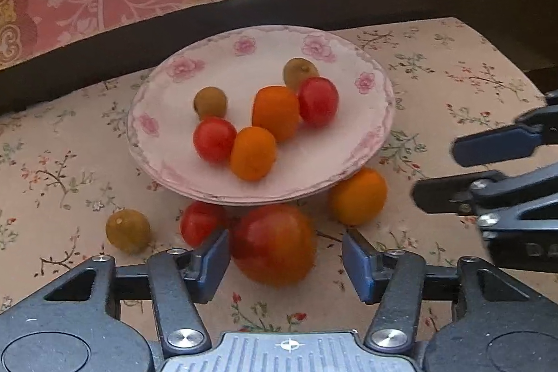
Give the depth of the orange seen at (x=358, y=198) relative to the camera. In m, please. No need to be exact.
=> 0.18 m.
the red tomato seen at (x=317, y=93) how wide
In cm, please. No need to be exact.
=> 3 cm.
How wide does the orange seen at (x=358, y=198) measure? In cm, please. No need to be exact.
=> 3 cm.
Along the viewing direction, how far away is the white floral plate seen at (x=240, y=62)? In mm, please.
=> 286 mm.
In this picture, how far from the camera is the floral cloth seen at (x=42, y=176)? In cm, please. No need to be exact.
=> 22 cm.
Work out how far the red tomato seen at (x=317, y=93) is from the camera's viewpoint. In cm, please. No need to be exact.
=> 23 cm.
